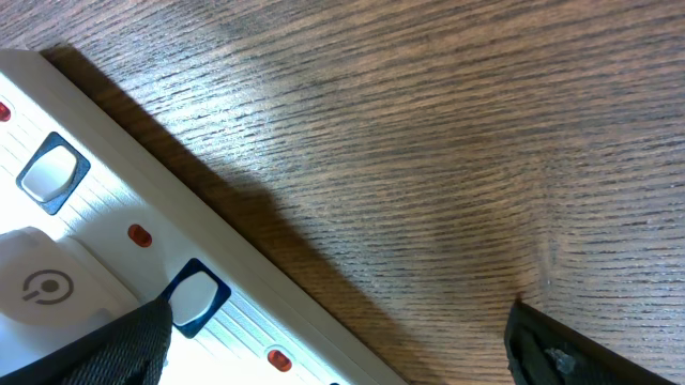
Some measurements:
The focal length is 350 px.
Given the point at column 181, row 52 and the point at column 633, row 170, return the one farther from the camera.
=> the point at column 181, row 52
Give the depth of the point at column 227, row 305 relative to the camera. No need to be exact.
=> 4 inches
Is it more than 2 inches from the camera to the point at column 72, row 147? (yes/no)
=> yes
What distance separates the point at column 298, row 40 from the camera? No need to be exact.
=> 3 inches
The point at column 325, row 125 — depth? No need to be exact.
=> 4 inches
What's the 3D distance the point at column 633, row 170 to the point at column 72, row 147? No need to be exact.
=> 6 inches
